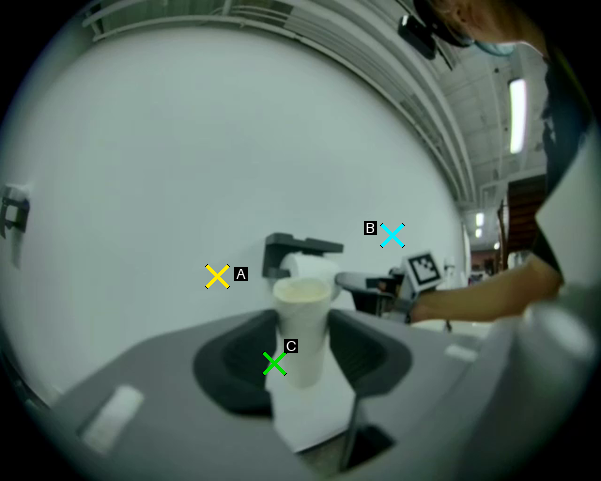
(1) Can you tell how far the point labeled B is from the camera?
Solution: From the lens, the point labeled B is about 60.2 cm away.
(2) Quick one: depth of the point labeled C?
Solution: From the viewpoint of this photo, the point labeled C is 31.5 cm away.
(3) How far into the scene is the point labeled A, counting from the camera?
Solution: The camera is separated from the point labeled A by 28.8 cm.
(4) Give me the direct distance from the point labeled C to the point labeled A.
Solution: The distance from the point labeled C to the point labeled A is 28.2 cm.
